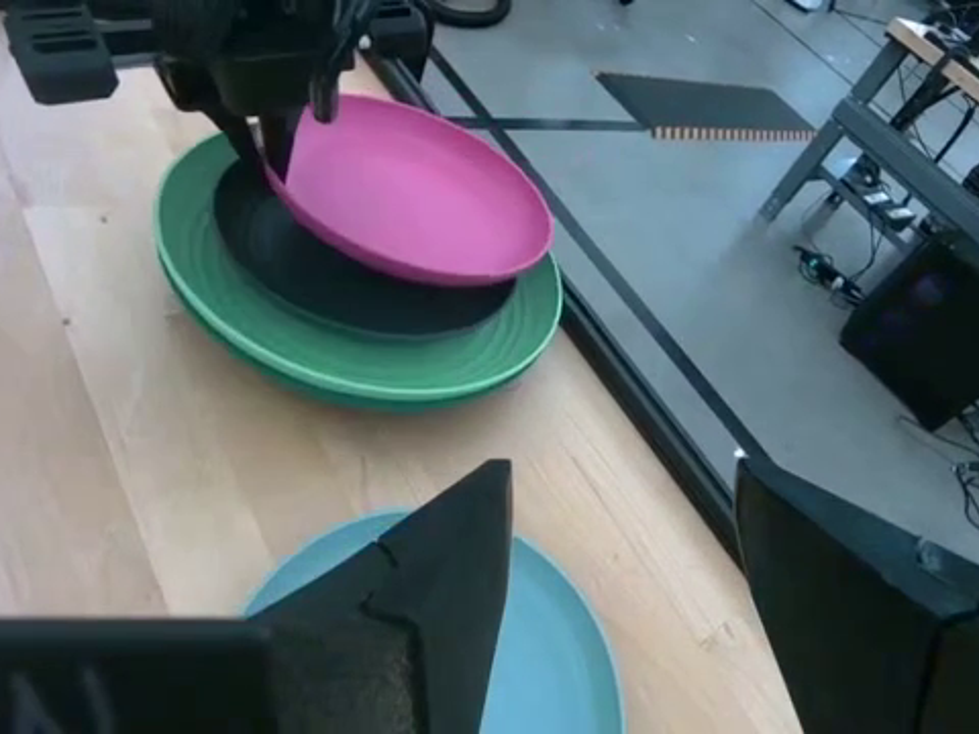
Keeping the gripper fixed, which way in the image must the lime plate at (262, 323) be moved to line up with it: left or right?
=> Right.
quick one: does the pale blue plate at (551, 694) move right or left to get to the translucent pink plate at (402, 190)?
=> Left.
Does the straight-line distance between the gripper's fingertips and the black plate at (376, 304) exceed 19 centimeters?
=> Yes.
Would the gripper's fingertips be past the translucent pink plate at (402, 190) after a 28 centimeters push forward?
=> No.
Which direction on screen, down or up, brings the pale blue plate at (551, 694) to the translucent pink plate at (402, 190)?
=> Up.
